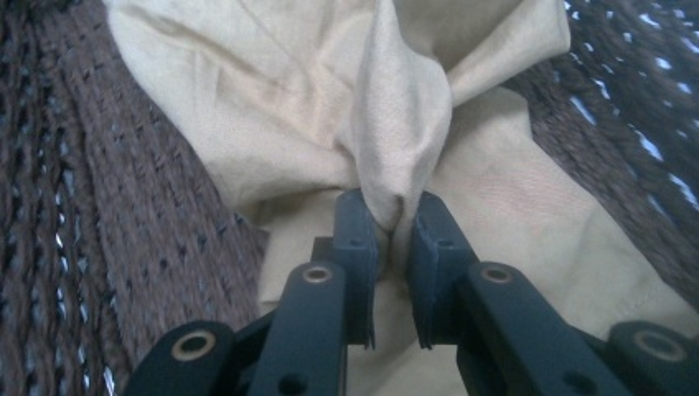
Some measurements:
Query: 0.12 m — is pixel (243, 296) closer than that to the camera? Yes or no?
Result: No.
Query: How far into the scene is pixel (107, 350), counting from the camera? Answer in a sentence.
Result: In this image, the depth of pixel (107, 350) is roughly 0.166 m.
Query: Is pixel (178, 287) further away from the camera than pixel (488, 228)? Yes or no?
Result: Yes.
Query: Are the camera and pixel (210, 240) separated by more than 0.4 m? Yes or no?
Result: No.
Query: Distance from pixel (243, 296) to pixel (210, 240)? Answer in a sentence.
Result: The vector from pixel (210, 240) to pixel (243, 296) has a length of 0.033 m.
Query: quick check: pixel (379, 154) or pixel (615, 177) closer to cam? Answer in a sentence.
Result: Of pixel (379, 154) and pixel (615, 177), the lower depth value goes to pixel (379, 154).
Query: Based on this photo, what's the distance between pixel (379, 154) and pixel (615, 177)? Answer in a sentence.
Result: The distance from pixel (379, 154) to pixel (615, 177) is 0.124 m.
